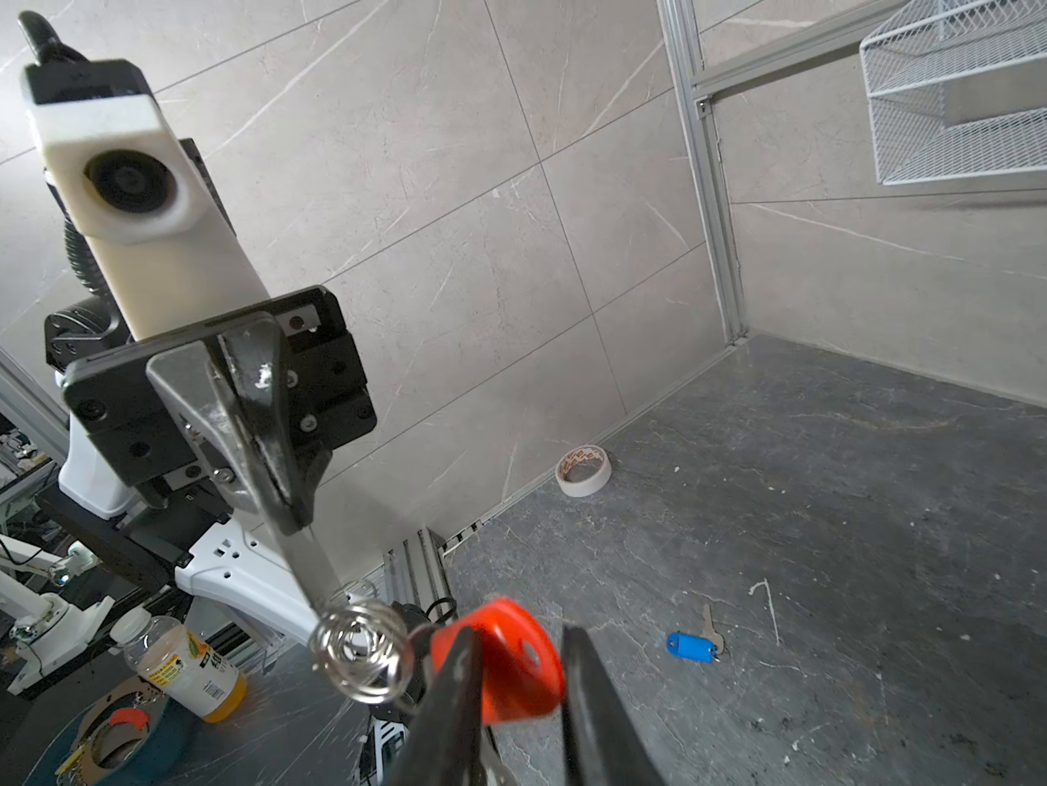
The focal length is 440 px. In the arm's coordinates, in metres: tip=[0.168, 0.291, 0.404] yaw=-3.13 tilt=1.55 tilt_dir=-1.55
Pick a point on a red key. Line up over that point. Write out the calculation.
Red key: at (518, 670)
Spot straight below the gripper: (515, 645)
Offset right in the picture ≈ 0.002 m
Offset up in the picture ≈ -0.008 m
Picture right, in the arm's axes = (cos(yaw), sin(yaw)) = (cos(-3.13), sin(-3.13)) = (-1.000, -0.012)
Picture up, in the arm's axes = (-sin(yaw), cos(yaw)) = (0.012, -1.000)
Move = offset right * picture right + offset up * picture up = 0.002 * (-1.000, -0.012) + (-0.008) * (0.012, -1.000) = (-0.002, 0.008) m
Target = tip + move = (0.168, 0.291) + (-0.002, 0.008) = (0.166, 0.299) m
Length of the move = sqrt((-0.002)^2 + 0.008^2) = 0.008 m
Lined up already (within 0.02 m)? 0.008 < 0.02, so yes
